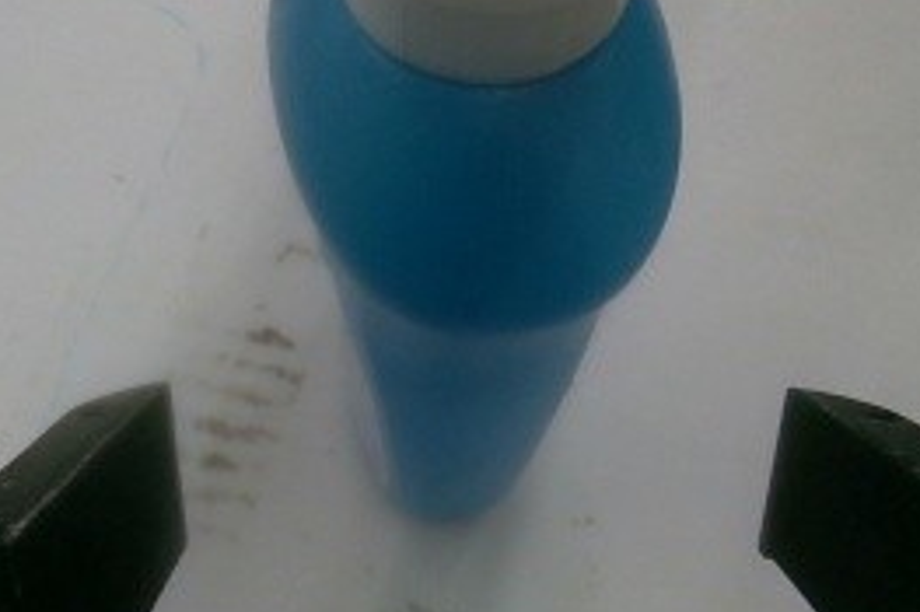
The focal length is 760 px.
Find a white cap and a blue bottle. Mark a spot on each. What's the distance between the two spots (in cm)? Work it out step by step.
White cap: pixel (484, 33), depth ≈ 7.4 cm
Blue bottle: pixel (477, 113), depth ≈ 8.2 cm
Difference across the image ≈ 0.5 cm
Depth difference = 8.2 - 7.4 = 0.8 cm
Straight-line distance = √(difference across the image² + depth difference²) = √(0.5² + 0.8²) = 0.9 cm
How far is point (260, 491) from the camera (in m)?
0.241
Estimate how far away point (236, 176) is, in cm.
27.3
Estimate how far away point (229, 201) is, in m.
0.270
